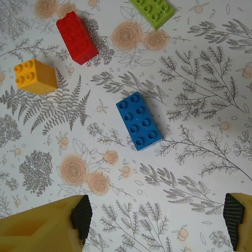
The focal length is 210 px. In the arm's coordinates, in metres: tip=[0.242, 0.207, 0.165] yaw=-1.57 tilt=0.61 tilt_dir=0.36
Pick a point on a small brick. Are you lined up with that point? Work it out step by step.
Small brick: at (35, 76)
Going straight down, the gripper lands at: (187, 171)
Gap right in the image ≈ -0.181 m
Gap up in the image ≈ 0.120 m
Image right, in the arm's axes = (cos(yaw), sin(yaw)) = (cos(-1.57), sin(-1.57)) = (0.001, -1.000)
Image up, in the arm's axes = (-sin(yaw), cos(yaw)) = (1.000, 0.001)
Move = gap right × image right + gap up × image up = -0.181 × (0.001, -1.000) + 0.120 × (1.000, 0.001) = (0.120, 0.181) m
Goal = tip + move = (0.242, 0.207) + (0.120, 0.181) = (0.362, 0.388) m
Length of the move = √(0.120² + 0.181²) = 0.217 m
Lined up (within 0.02 m)? 0.217 ≥ 0.02, so no
